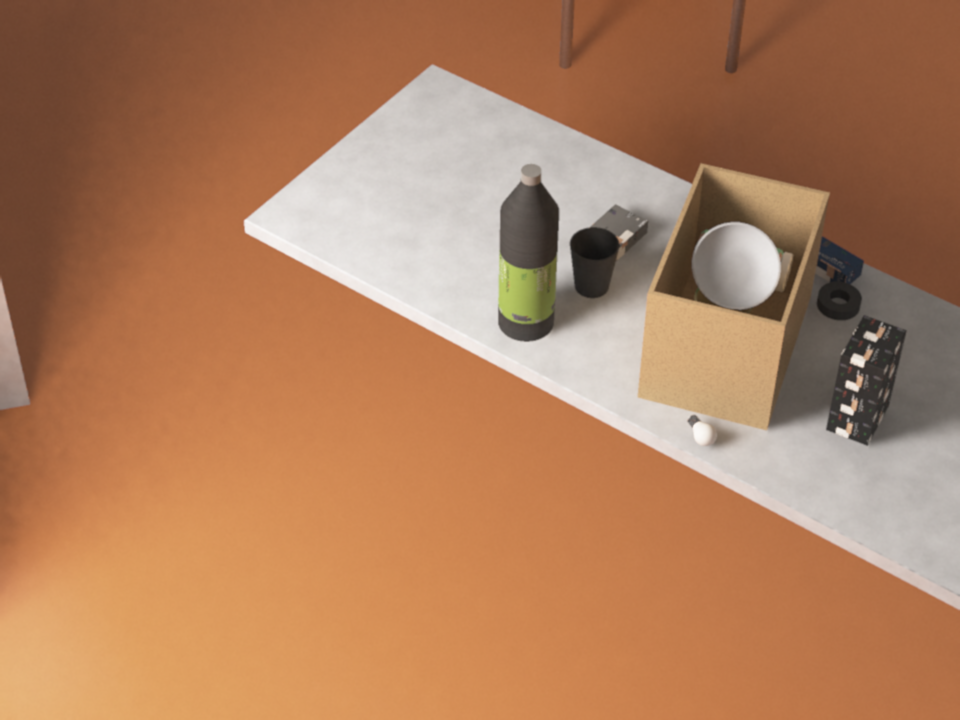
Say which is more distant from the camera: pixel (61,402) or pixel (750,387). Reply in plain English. It's pixel (61,402).
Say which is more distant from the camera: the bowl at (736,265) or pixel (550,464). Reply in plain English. It's pixel (550,464).
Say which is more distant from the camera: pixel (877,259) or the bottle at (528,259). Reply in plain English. It's pixel (877,259).
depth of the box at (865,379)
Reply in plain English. 9.2 feet or so.
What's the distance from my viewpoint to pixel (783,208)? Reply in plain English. Close to 9.8 feet.
